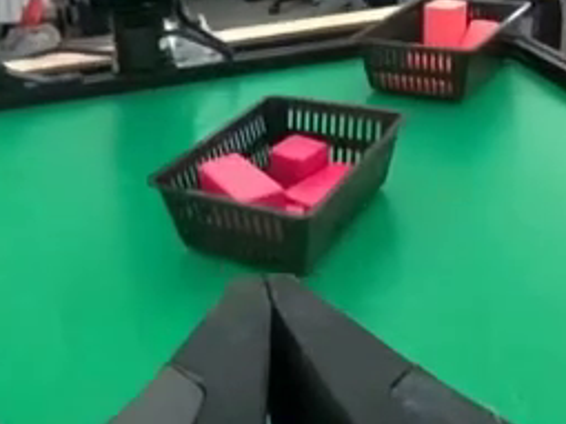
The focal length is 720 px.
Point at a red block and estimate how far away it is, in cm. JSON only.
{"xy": [300, 154], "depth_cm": 49.5}
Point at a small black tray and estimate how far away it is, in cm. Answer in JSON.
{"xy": [274, 240], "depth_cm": 40.8}
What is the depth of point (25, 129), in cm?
68.5
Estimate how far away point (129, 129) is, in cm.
65.6
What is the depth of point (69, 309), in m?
0.418
